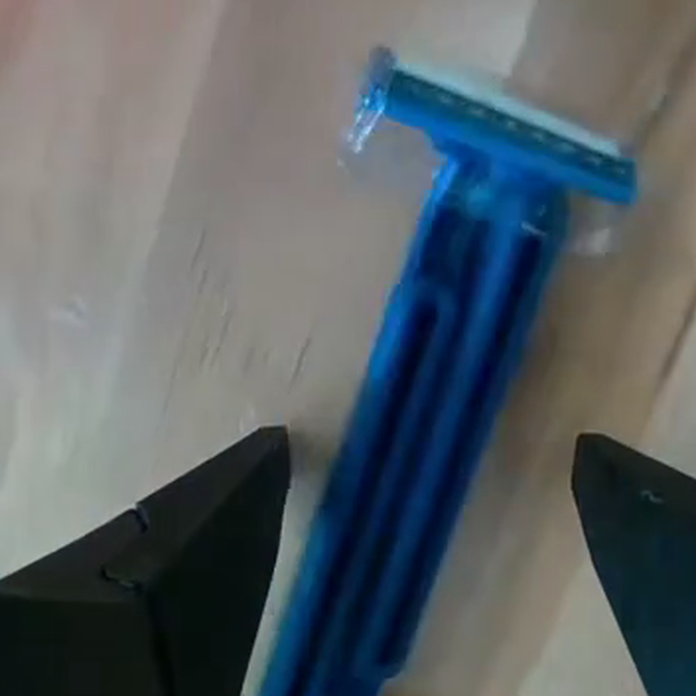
Question: need to line the fingers up with the blue razor seen at (523, 156), which way, left or right?
Answer: right

